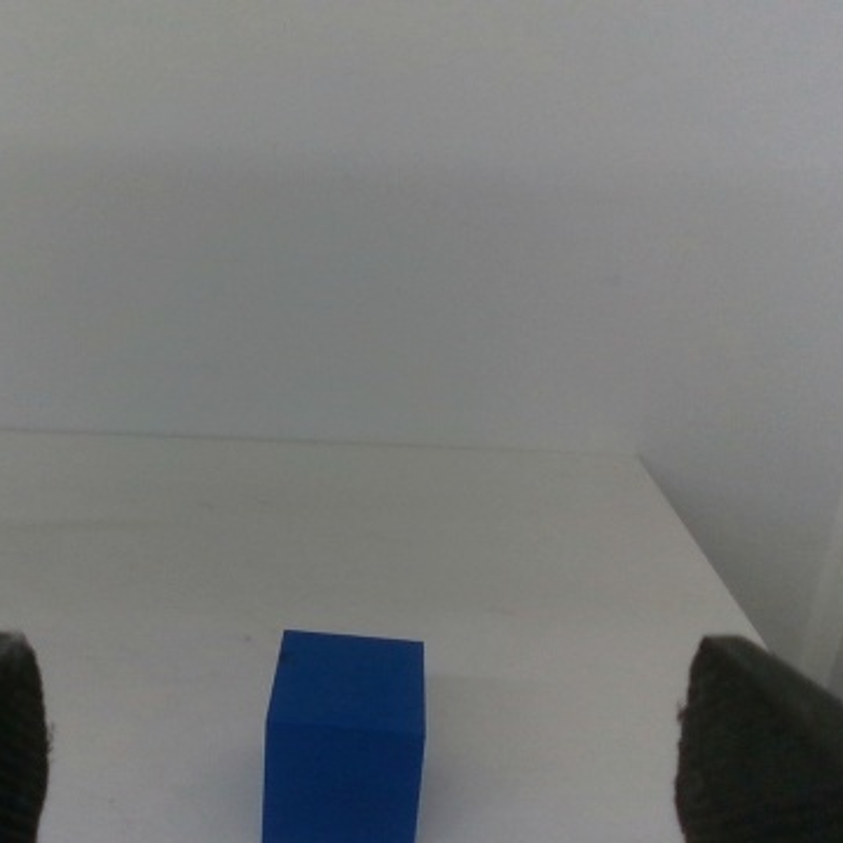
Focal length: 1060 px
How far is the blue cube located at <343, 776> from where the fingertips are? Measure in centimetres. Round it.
22 cm
